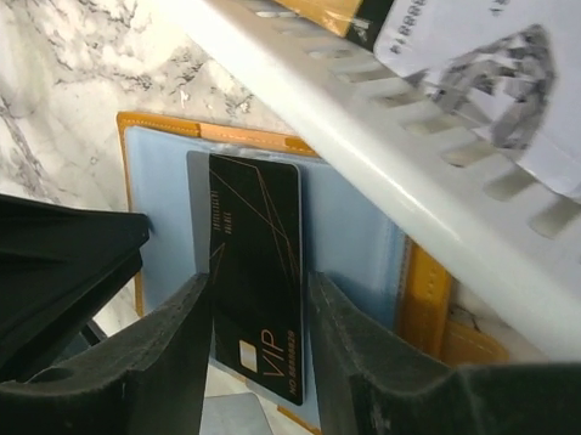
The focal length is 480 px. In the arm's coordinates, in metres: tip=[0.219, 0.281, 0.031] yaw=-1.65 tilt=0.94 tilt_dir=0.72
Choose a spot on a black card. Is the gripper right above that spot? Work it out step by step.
Black card: at (255, 266)
Where the gripper would land: (280, 276)
Offset right in the picture ≈ -0.011 m
Offset up in the picture ≈ 0.000 m
Picture right, in the arm's axes = (cos(yaw), sin(yaw)) = (cos(-1.65), sin(-1.65)) = (-0.079, -0.997)
Picture up, in the arm's axes = (-sin(yaw), cos(yaw)) = (0.997, -0.079)
Move = offset right × picture right + offset up × picture up = -0.011 × (-0.079, -0.997) + 0.000 × (0.997, -0.079) = (0.001, 0.011) m
Goal = tip + move = (0.219, 0.281) + (0.001, 0.011) = (0.220, 0.292) m
Length of the move = √(0.001² + 0.011²) = 0.011 m
Lined up (within 0.02 m)? 0.011 < 0.02, so yes
